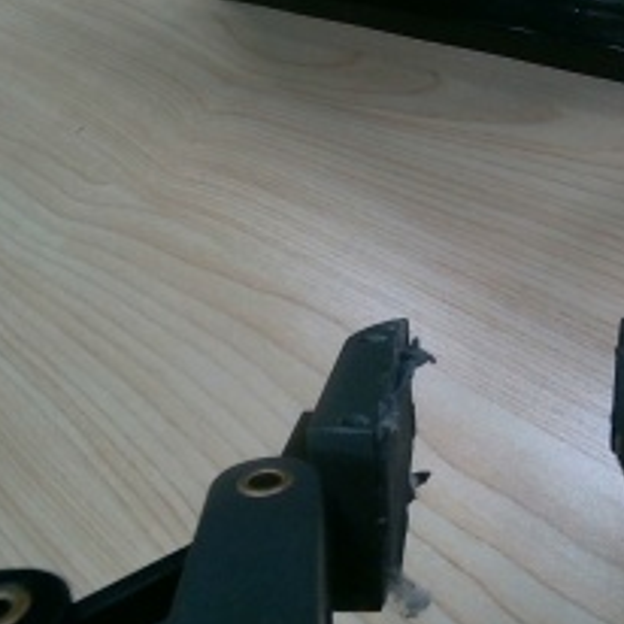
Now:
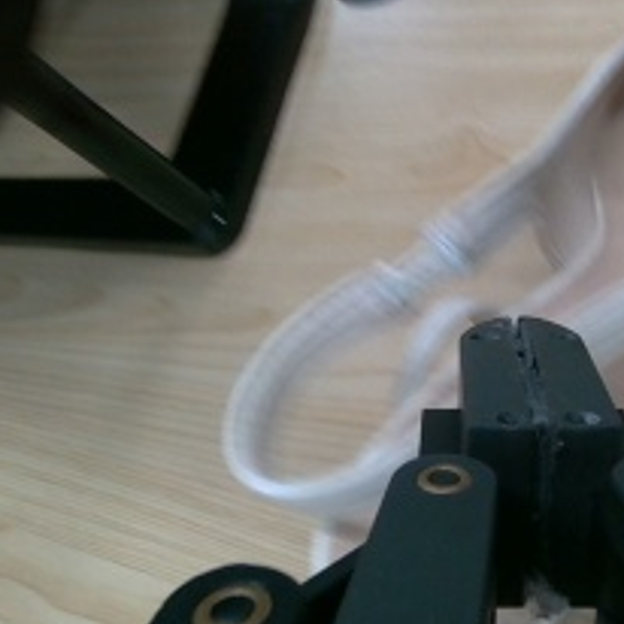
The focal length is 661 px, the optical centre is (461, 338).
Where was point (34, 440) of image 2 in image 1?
[436, 252]
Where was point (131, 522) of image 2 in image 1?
[575, 385]
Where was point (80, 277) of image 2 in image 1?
[526, 89]
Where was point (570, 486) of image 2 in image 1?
on the gripper
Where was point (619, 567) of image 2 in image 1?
on the gripper
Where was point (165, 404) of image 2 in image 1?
out of view
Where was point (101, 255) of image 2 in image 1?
[559, 73]
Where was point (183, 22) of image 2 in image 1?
out of view
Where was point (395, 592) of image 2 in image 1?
on the gripper
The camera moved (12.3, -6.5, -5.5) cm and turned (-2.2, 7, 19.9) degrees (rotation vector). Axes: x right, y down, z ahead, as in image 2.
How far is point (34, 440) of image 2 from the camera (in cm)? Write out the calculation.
Same point in image 1: (436, 252)
Lens distortion: small
Corrected for the turn = (436, 252) rotated by (2.2, -7, -19.9) degrees = (323, 253)
Parallax in x = 323 - 34 = 289 px
Pixels from centre = 323 - 461 = -138 px
Depth = (focal length × move right - pixels from centre × move ahead) / parallax = (661 × 12.3 - (-138) × (-5.5)) / 289 = (8130.3 - 759) / 289 = 7371.3 / 289 = 25.5 cm
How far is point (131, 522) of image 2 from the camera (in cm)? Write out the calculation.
Same point in image 1: (575, 385)
Lens distortion: small
Corrected for the turn = (575, 385) rotated by (2.2, -7, -19.9) degrees = (499, 332)
Parallax in x = 499 - 131 = 368 px
Pixels from centre = 499 - 461 = 38 px
Depth = (focal length × move right - pixels from centre × move ahead) / parallax = (661 × 12.3 - 38 × (-5.5)) / 368 = (8130.3 - (-209)) / 368 = 8339.3 / 368 = 22.7 cm
